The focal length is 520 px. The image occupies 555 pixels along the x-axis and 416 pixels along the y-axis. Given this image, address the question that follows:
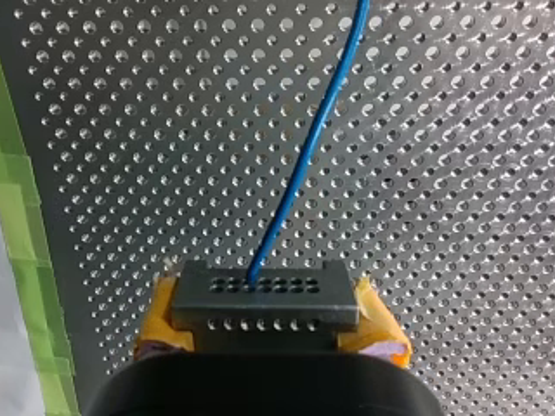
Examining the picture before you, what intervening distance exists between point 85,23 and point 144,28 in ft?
0.139

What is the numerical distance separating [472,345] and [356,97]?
0.890 feet

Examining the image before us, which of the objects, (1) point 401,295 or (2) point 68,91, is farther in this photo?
(1) point 401,295

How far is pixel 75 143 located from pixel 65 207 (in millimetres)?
64

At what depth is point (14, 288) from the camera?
1.644ft

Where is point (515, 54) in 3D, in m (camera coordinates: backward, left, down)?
(-0.367, -0.162, -0.104)

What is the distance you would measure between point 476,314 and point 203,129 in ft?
0.973

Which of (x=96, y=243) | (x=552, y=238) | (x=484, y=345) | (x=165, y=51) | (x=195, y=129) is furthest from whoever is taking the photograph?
(x=484, y=345)

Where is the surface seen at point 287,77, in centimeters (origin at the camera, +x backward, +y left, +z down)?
(-38.3, -0.7, -9.5)

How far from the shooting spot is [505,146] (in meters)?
0.401

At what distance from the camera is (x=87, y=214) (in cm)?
45.1

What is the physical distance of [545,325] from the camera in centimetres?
48.4

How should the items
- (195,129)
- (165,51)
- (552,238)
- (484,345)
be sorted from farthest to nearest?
1. (484,345)
2. (552,238)
3. (195,129)
4. (165,51)

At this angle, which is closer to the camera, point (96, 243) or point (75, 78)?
point (75, 78)

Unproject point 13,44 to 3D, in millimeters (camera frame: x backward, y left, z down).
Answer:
(-380, 194, -120)

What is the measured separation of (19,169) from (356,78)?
284mm

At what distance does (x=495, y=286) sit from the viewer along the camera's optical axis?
1.528 feet

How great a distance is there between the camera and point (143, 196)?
44.0 cm

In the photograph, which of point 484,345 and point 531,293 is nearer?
point 531,293

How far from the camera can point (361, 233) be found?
445 mm

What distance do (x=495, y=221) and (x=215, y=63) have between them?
0.255 m

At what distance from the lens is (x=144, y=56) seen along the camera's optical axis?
381 millimetres

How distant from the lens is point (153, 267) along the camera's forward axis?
0.477 meters
